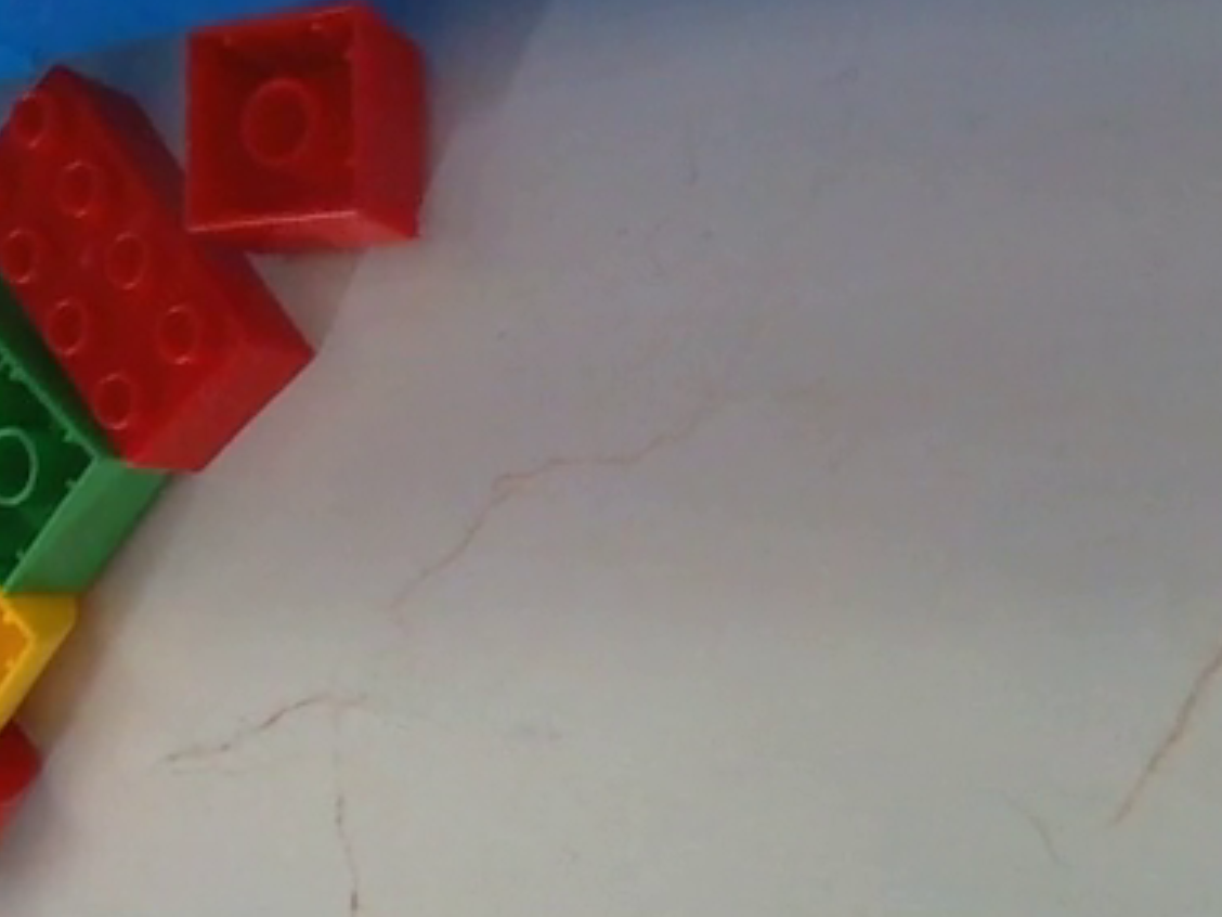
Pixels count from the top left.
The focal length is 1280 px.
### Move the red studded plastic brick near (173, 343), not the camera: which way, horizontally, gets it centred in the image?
right

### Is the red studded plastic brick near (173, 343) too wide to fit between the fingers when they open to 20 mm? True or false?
true

